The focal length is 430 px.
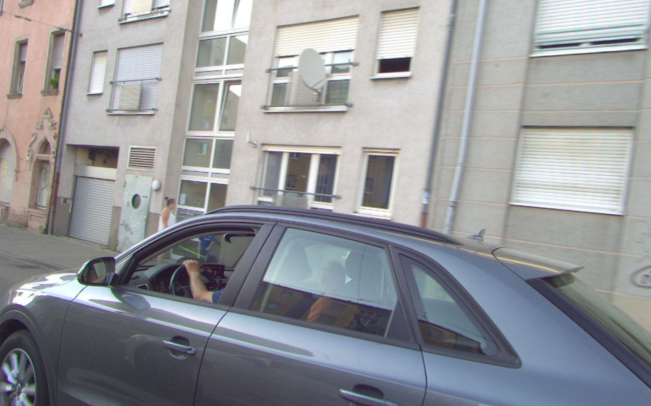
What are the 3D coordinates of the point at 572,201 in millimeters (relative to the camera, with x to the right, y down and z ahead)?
(4017, -8, 7026)

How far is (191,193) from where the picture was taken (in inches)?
501

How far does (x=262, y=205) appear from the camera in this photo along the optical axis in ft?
33.7

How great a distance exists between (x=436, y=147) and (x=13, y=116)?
56.1ft

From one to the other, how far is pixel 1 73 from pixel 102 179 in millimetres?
8623

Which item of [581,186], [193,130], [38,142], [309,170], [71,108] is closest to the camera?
[581,186]

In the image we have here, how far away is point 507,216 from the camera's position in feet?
24.3

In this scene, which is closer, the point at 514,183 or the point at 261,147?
the point at 514,183

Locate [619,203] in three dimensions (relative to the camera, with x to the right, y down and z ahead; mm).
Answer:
(4561, 16, 6693)

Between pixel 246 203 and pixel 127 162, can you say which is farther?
pixel 127 162

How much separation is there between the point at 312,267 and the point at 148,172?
1136 centimetres

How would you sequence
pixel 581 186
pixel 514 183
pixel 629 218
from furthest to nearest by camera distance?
pixel 514 183 → pixel 581 186 → pixel 629 218

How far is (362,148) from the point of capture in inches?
350

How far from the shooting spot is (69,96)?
1467 centimetres

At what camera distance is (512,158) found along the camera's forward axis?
741cm

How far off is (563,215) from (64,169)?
1484 centimetres

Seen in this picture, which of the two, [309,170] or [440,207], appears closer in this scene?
[440,207]

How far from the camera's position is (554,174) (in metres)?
7.21

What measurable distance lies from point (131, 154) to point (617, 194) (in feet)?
39.4

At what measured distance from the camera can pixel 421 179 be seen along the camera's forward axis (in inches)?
321

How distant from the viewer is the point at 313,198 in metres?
9.48

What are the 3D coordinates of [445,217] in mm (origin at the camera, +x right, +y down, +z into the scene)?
(2187, 259, 7860)

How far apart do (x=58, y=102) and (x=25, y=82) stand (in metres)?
2.95
